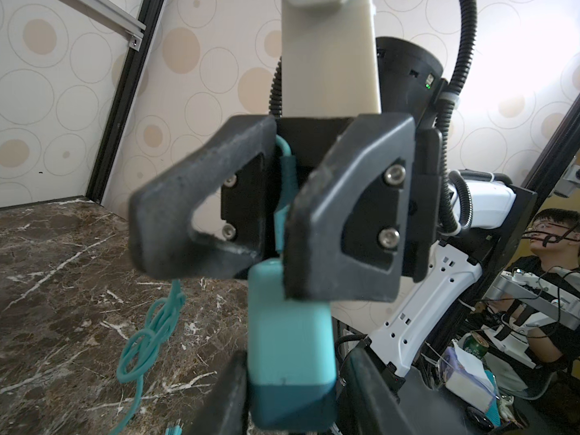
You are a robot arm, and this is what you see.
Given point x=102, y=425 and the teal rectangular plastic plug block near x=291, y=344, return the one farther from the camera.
Point x=102, y=425
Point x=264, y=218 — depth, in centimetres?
10.7 centimetres
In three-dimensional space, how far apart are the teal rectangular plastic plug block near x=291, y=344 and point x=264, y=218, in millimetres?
44 millimetres
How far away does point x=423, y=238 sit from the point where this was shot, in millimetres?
115 millimetres
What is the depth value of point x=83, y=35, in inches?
22.8 inches
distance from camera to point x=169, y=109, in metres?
0.735 metres
